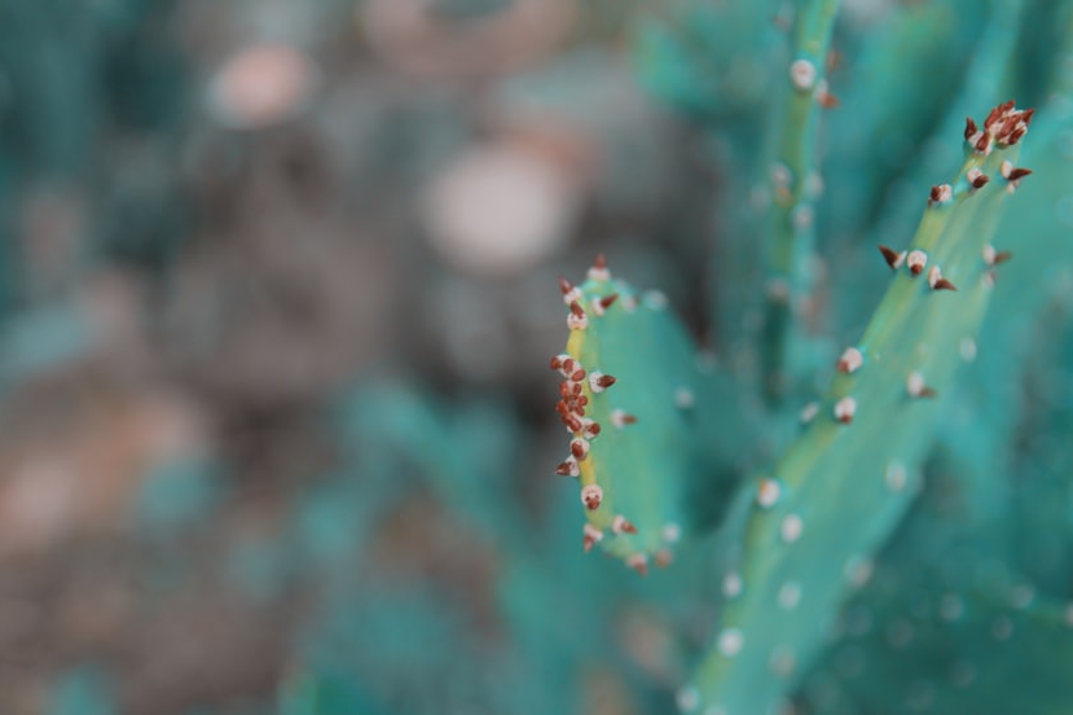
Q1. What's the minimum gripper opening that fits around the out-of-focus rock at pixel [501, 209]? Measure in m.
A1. Approximately 0.119 m.

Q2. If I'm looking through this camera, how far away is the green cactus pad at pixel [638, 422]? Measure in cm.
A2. It's roughly 48.4 cm from the lens.

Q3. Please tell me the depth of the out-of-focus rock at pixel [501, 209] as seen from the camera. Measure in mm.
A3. It's about 1190 mm away.

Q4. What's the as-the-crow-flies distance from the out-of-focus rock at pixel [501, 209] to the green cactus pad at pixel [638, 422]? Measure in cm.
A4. Close to 72.7 cm.

